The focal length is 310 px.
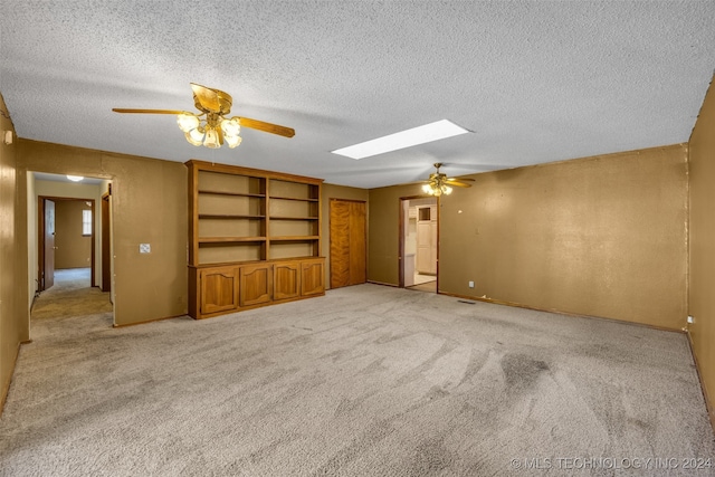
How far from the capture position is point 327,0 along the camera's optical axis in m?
1.48

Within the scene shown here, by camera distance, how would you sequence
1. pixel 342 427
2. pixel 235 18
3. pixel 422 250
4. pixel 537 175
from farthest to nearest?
1. pixel 422 250
2. pixel 537 175
3. pixel 342 427
4. pixel 235 18

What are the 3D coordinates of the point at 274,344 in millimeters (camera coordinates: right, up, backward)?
(-961, -1226, -3551)

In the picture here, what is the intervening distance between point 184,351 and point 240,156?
2.75 meters

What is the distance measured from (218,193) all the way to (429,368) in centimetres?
431

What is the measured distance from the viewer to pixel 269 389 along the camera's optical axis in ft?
8.38

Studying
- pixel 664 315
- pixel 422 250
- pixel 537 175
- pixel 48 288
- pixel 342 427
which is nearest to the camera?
pixel 342 427

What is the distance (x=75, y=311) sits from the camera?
5.07 meters

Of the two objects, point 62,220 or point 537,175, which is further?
point 62,220

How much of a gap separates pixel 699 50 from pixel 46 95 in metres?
4.65

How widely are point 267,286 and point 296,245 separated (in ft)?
4.36

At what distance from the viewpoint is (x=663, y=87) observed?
7.71ft

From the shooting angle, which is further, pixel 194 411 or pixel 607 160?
pixel 607 160

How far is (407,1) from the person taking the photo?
4.90 feet

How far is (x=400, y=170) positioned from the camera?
5.55 meters

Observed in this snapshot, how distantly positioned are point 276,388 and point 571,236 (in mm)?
4785

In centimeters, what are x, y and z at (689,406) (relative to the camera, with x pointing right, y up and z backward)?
(248, -125, -229)

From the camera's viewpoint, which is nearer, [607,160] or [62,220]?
[607,160]

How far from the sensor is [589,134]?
11.5 ft

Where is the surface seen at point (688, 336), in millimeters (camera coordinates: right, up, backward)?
(4003, -1188, -3715)

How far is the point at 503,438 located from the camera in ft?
6.41

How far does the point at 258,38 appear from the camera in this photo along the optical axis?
1.77 m

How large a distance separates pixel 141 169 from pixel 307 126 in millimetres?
2966
